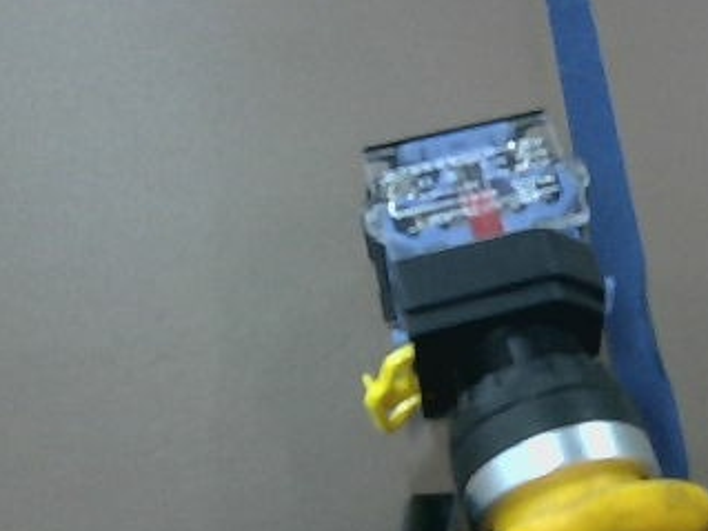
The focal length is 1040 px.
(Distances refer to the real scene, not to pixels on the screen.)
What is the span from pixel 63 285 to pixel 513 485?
0.102 meters

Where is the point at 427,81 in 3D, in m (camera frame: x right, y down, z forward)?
(0.016, -0.039, 0.221)

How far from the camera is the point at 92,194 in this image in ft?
0.701

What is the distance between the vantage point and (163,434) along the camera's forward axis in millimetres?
184

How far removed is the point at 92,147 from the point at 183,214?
1.04 inches

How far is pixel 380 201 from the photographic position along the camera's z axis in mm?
168

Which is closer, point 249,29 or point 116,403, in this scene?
point 116,403

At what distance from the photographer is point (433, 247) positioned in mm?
161

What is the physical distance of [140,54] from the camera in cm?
23.3

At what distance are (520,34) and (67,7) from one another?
0.328 ft

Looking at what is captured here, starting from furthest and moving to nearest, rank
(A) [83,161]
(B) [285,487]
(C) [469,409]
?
1. (A) [83,161]
2. (B) [285,487]
3. (C) [469,409]

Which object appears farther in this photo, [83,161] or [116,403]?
[83,161]

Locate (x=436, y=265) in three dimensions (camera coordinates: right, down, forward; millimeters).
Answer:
(12, 0, 157)

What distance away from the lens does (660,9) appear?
0.740 ft

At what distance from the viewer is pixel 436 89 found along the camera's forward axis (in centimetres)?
21.9

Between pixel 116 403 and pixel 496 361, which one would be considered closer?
pixel 496 361

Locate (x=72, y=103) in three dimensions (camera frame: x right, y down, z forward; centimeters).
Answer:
(-5.7, -3.3, 22.7)

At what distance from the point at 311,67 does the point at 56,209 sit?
0.194 feet

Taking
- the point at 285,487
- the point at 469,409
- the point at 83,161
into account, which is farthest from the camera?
the point at 83,161

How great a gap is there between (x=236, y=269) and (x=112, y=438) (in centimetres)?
3.8

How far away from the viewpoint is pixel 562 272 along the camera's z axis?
0.153m

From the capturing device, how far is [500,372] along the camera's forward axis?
150mm

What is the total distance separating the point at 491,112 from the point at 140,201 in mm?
72
